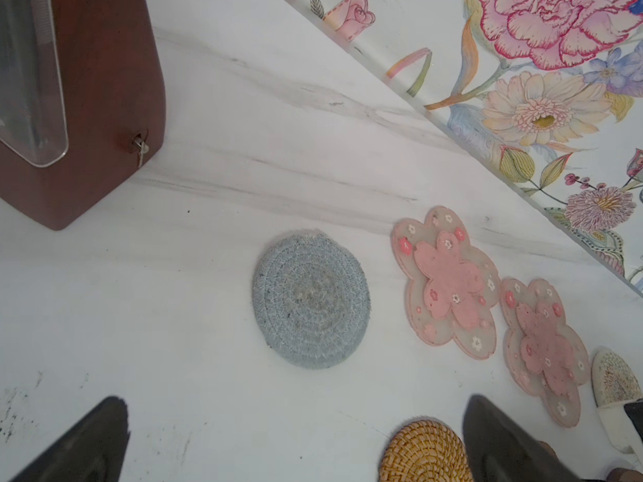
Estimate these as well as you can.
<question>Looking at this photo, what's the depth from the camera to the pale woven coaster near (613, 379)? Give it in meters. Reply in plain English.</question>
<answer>From the lens, the pale woven coaster near (613, 379) is about 0.474 m away.</answer>
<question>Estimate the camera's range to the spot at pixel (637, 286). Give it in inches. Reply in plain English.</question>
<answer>The distance from the camera to the spot at pixel (637, 286) is 25.3 in.</answer>
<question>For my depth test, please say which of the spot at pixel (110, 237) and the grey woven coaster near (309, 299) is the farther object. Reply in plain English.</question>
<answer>Of the spot at pixel (110, 237) and the grey woven coaster near (309, 299), the one with the larger depth is the grey woven coaster near (309, 299).</answer>
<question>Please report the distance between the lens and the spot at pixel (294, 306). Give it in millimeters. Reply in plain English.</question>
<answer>In this image, the depth of the spot at pixel (294, 306) is roughly 281 mm.</answer>
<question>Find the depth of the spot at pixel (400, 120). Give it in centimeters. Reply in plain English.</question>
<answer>The camera is separated from the spot at pixel (400, 120) by 43.2 cm.</answer>
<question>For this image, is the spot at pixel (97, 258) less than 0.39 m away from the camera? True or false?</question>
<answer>true</answer>
